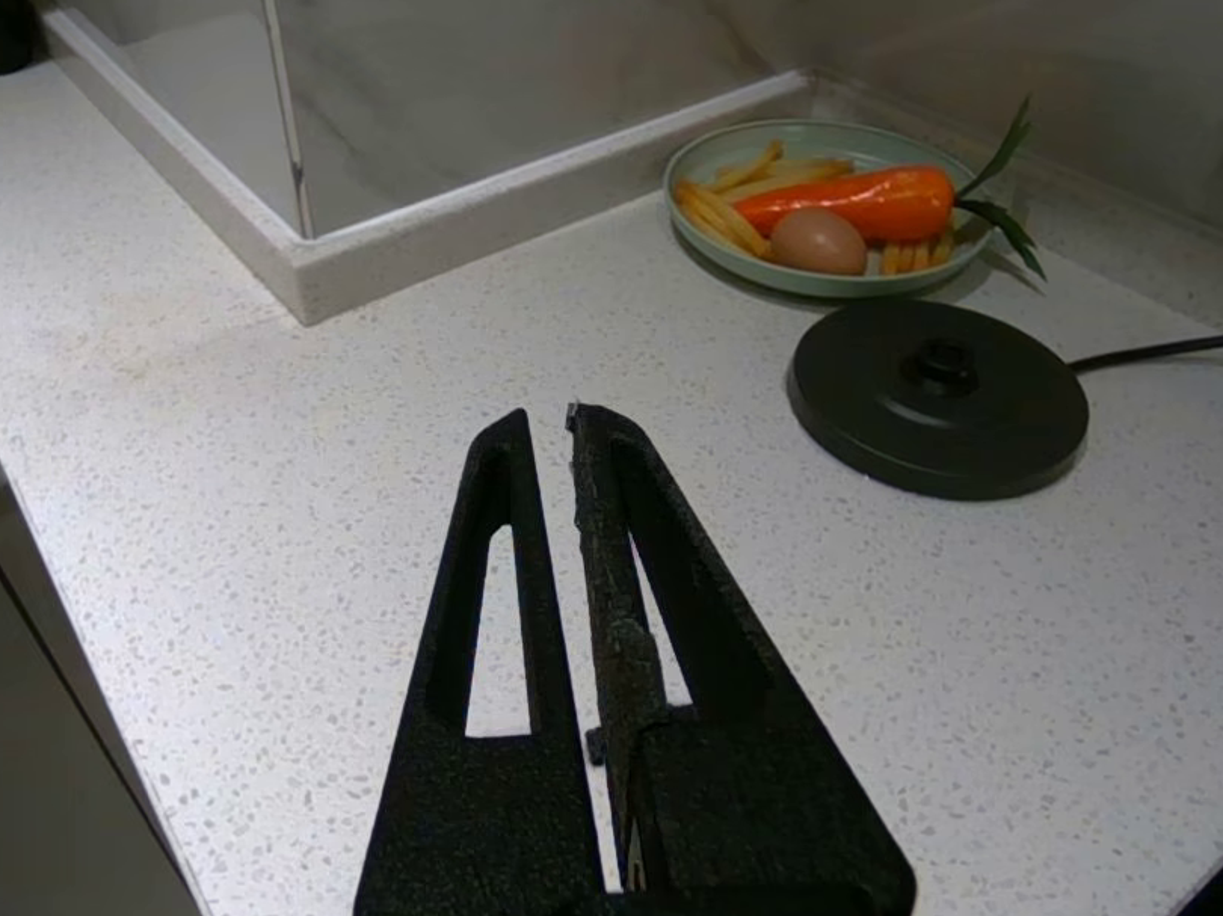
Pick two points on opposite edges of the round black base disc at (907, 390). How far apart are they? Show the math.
Physical size ≈ 13.7 cm
Opposite edges: (793, 357), (1081, 442)
Size in pixels = sqrt((1081 - 793)^2 + (442 - 357)^2) = 300 px
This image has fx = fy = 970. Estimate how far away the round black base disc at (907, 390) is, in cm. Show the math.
Depth = focal length * physical size / size in pixels = 970 * 13.7 / 300 = 44.3 cm
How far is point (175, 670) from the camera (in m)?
0.387
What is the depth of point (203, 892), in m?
0.323
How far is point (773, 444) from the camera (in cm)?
46.8
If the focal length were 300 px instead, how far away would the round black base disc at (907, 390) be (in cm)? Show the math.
Depth = focal length * physical size / size in pixels = 300 * 13.7 / 300 = 13.7 cm
